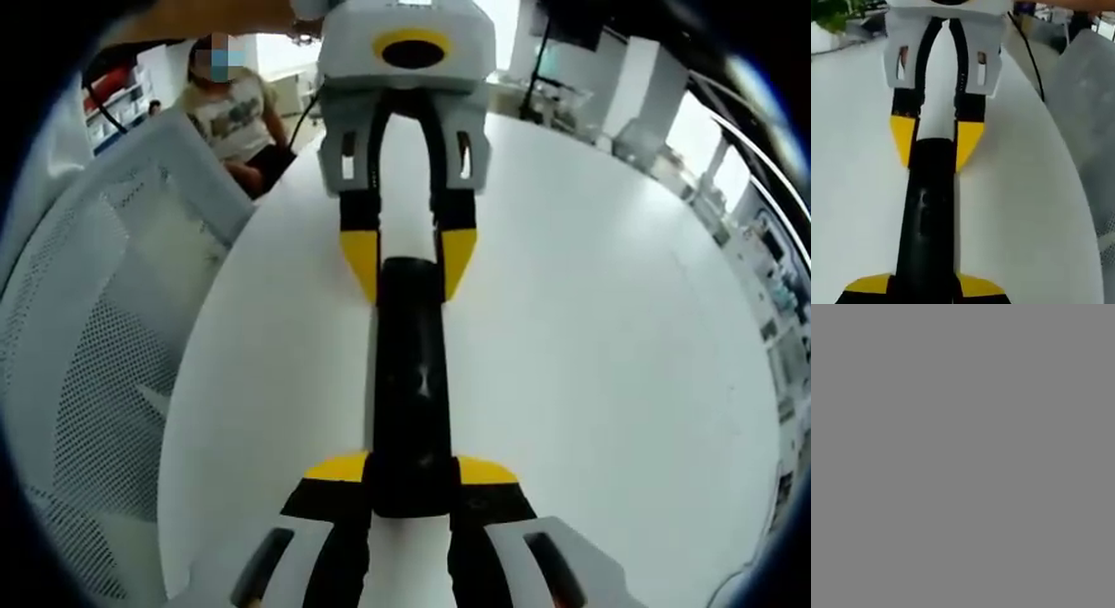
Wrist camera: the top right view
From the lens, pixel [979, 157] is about 7.6 inches away.
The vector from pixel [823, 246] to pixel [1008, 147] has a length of 7.9 inches.
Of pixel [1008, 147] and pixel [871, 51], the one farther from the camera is pixel [871, 51].
